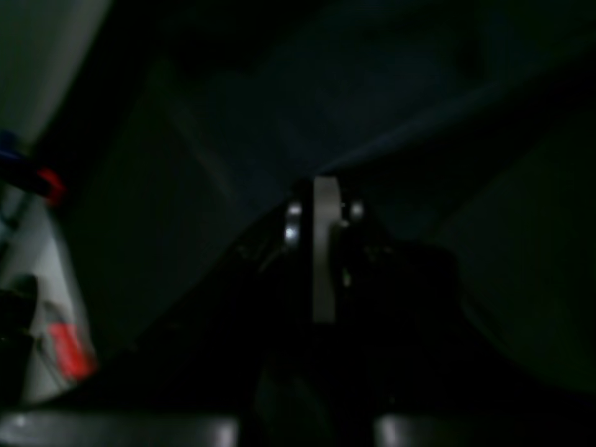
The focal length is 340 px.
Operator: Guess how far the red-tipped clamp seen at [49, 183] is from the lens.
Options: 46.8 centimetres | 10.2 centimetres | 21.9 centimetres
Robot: 46.8 centimetres
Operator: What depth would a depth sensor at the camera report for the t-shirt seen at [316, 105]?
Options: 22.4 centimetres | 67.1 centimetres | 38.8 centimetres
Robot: 22.4 centimetres
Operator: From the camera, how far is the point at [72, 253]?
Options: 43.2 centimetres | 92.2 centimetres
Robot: 43.2 centimetres
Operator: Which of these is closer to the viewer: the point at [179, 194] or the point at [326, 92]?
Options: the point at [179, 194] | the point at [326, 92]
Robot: the point at [326, 92]
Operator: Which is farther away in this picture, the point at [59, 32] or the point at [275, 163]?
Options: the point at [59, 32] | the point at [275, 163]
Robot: the point at [59, 32]
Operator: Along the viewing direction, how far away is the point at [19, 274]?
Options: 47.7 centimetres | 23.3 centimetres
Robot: 47.7 centimetres
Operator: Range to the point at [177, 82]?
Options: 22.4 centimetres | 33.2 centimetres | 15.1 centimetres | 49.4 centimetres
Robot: 33.2 centimetres
